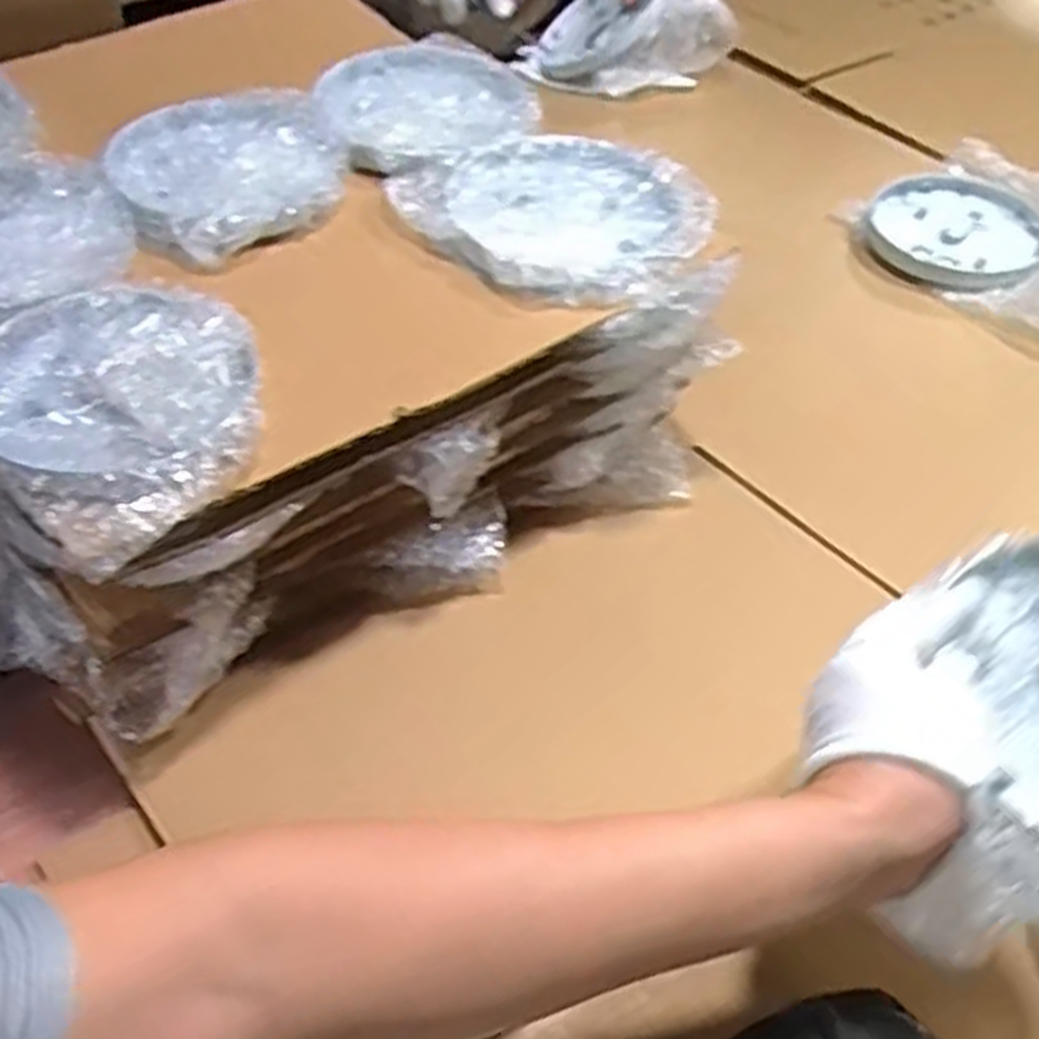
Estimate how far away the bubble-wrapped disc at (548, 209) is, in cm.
58.7
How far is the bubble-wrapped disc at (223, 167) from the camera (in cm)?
60.5
